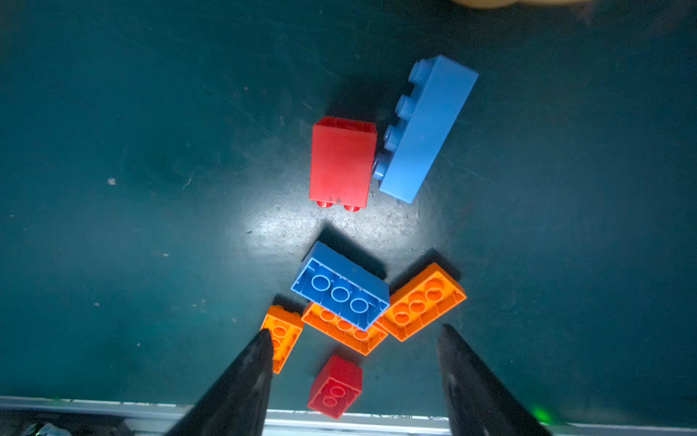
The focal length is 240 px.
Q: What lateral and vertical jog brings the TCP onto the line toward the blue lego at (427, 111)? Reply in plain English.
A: In the wrist camera view, aligning the jaws with the blue lego at (427, 111) takes a move of 3.6 cm to the right and 7.5 cm up.
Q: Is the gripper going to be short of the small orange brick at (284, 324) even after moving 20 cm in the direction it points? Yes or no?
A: No
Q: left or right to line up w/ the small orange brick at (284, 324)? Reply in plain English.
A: To center on the small orange brick at (284, 324), the arm must translate left.
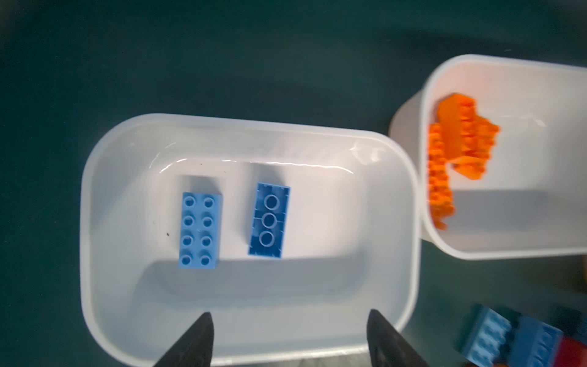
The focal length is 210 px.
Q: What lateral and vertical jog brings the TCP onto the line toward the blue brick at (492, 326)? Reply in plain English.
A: In the wrist camera view, aligning the jaws with the blue brick at (492, 326) takes a move of 24.2 cm to the right and 15.3 cm down.
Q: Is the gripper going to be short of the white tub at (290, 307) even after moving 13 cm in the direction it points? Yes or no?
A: No
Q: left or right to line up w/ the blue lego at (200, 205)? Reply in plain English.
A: To center on the blue lego at (200, 205), the arm must translate left.
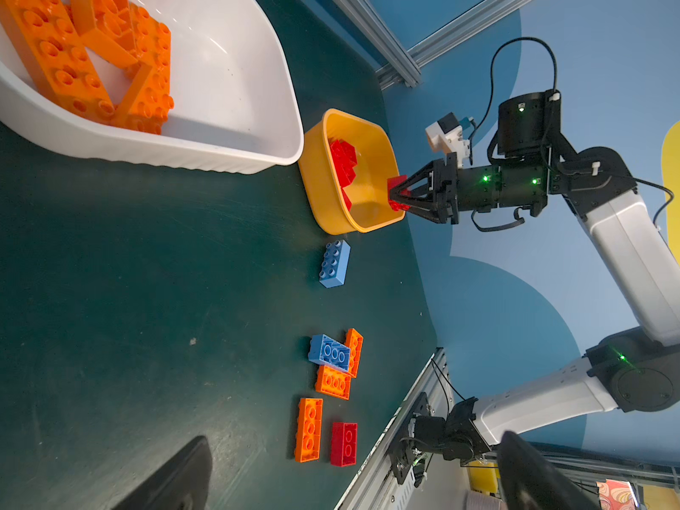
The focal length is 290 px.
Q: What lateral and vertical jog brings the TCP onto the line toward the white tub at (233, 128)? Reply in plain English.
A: In the wrist camera view, aligning the jaws with the white tub at (233, 128) takes a move of 13.6 cm to the left and 7.7 cm up.
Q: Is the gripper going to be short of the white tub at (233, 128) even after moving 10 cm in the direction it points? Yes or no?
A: Yes
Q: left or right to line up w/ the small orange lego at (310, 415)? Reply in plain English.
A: To center on the small orange lego at (310, 415), the arm must translate left.
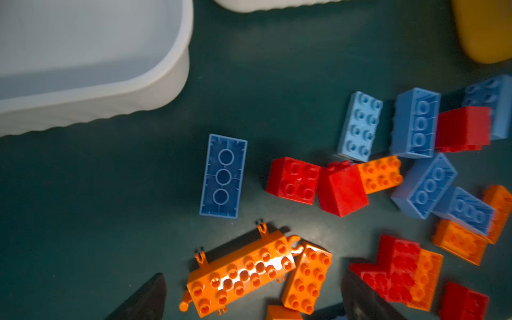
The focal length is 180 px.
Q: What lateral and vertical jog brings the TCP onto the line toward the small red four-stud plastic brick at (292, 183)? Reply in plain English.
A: In the wrist camera view, aligning the jaws with the small red four-stud plastic brick at (292, 183) takes a move of 3.2 cm to the right and 1.3 cm up.
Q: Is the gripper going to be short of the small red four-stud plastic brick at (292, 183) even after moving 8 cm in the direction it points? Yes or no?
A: No
